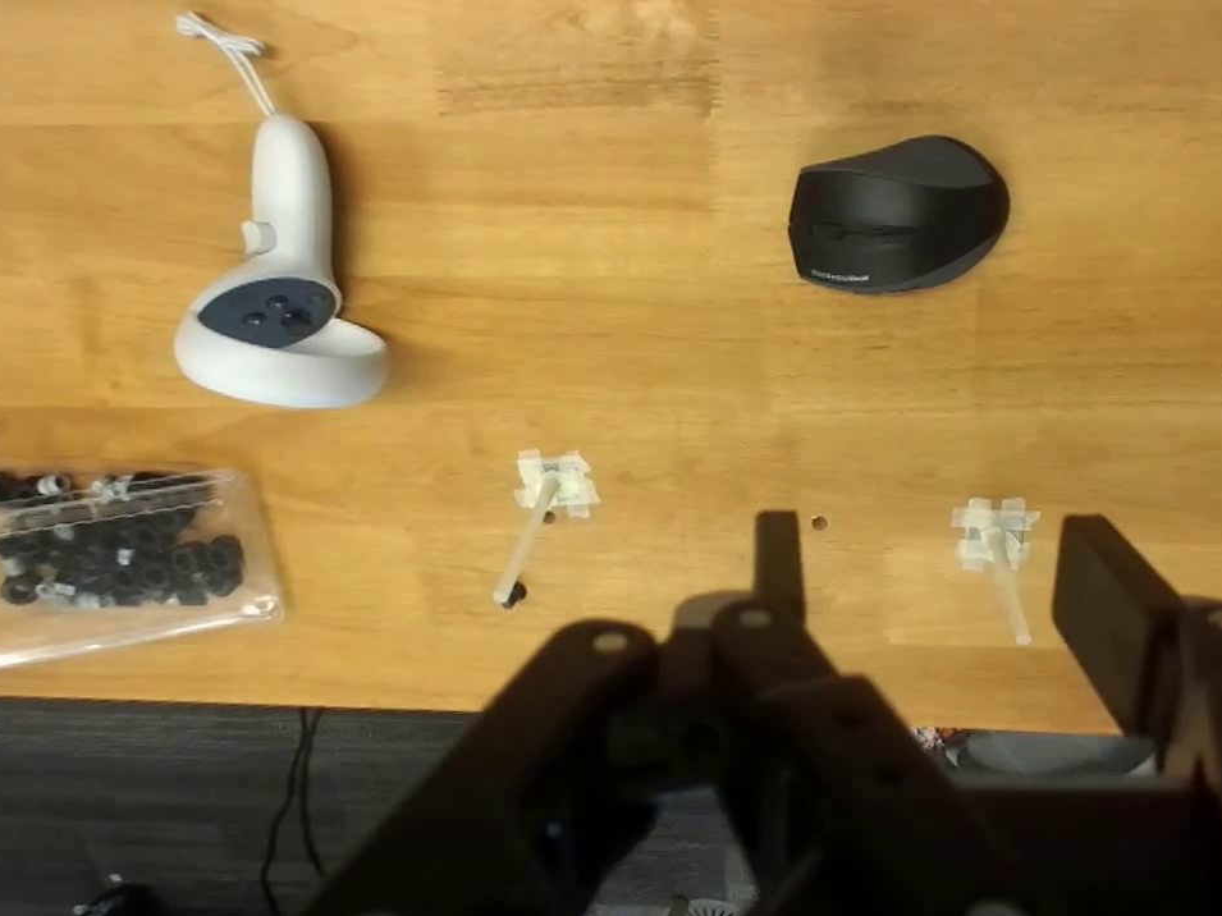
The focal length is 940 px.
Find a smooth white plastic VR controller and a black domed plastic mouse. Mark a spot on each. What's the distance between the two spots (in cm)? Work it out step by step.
Smooth white plastic VR controller: at (325, 372), depth ~ 44.8 cm
Black domed plastic mouse: at (900, 209), depth ~ 43.1 cm
Gap in the image plane ~ 28.1 cm
Depth gap = 44.8 - 43.1 = 1.7 cm
Straight-line distance = sqrt(gap in the image plane**2 + depth gap**2) = sqrt(28.1**2 + 1.7**2) = 28.2 cm
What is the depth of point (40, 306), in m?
0.528
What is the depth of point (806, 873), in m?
0.085
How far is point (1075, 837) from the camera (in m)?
0.088
